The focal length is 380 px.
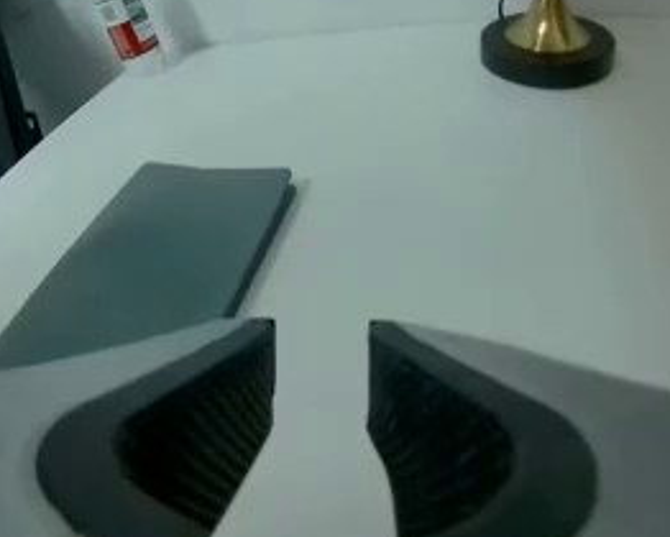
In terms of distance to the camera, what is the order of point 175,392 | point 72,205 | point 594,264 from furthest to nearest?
1. point 72,205
2. point 594,264
3. point 175,392

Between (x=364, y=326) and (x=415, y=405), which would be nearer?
(x=415, y=405)

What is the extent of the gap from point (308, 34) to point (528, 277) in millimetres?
439

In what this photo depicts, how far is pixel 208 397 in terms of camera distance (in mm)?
86

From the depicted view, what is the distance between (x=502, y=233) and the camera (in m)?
0.226

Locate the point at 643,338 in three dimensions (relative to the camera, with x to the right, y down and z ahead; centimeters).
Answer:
(15.0, 4.5, 17.4)

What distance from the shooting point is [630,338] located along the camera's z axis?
0.175 meters

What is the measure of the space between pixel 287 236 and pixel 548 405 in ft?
0.672

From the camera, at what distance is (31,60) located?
652mm

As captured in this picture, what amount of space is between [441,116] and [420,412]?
0.269m

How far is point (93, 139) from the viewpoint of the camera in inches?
15.70

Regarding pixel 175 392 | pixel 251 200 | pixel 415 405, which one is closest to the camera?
pixel 175 392

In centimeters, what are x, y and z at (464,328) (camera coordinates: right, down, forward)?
(6.5, 3.2, 20.0)

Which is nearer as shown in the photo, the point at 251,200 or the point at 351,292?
the point at 351,292

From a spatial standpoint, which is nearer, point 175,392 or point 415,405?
point 175,392

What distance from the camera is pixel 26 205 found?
0.341 metres

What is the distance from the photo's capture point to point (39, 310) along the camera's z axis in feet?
0.771

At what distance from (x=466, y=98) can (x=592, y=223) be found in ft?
0.527

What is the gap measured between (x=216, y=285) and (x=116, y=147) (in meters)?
0.265

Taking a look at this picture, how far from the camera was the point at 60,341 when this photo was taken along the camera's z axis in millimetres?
219

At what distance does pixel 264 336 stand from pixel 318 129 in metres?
0.249

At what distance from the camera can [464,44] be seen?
0.363 meters

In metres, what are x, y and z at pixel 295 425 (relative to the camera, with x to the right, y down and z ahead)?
(-0.018, 0.075, 0.189)
